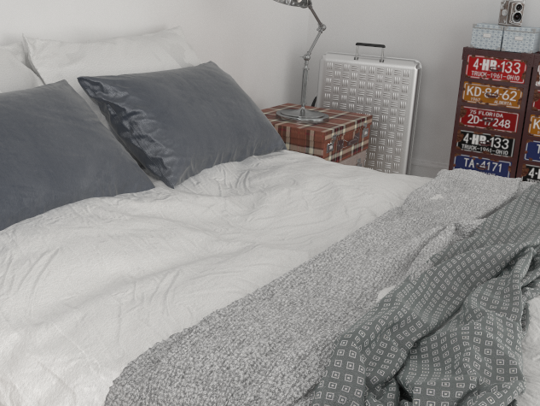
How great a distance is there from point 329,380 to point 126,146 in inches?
59.1

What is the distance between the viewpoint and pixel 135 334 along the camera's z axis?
1510mm

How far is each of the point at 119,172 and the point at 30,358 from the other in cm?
83

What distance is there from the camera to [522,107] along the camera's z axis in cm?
406

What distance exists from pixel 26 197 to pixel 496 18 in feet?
10.6

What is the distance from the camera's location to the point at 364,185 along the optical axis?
2559mm

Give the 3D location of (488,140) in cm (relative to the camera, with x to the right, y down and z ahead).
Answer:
(121, -35, 418)

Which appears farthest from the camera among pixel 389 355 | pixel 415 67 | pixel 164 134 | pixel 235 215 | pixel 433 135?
pixel 433 135

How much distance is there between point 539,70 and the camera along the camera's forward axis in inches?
157

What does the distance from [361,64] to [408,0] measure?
504 millimetres

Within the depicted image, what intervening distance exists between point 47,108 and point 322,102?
8.46 feet

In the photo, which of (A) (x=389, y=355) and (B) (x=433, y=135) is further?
(B) (x=433, y=135)

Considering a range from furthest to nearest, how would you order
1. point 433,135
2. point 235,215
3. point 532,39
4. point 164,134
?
1. point 433,135
2. point 532,39
3. point 164,134
4. point 235,215

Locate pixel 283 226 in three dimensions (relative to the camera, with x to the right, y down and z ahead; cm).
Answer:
(4, 7, 227)

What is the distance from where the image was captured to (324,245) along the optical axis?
2.13 m

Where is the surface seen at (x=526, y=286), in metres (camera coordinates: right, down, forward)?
(0.62, 0.20, 1.84)

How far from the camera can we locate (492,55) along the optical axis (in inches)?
160

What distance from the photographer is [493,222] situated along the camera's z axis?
2257 mm

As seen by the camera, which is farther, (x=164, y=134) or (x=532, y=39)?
(x=532, y=39)

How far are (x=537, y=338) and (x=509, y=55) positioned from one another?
107 inches

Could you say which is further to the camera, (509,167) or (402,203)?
(509,167)

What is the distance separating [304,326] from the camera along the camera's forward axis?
1480 millimetres

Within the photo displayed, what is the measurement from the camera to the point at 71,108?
2.23 meters
